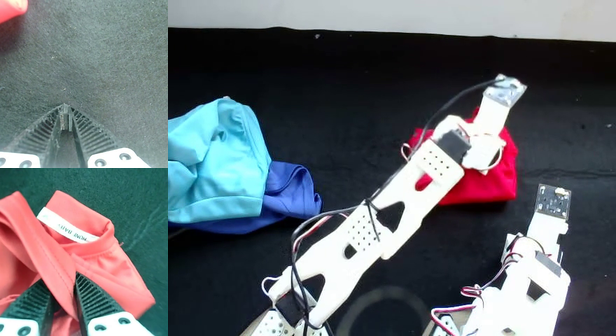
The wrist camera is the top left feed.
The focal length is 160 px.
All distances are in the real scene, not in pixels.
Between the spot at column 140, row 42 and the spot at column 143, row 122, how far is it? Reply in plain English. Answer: Around 7 cm.
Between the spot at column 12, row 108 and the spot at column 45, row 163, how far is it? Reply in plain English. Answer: Around 6 cm.
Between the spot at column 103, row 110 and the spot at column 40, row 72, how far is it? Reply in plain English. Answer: Around 6 cm.
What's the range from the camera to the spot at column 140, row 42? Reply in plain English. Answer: 13 cm or so.
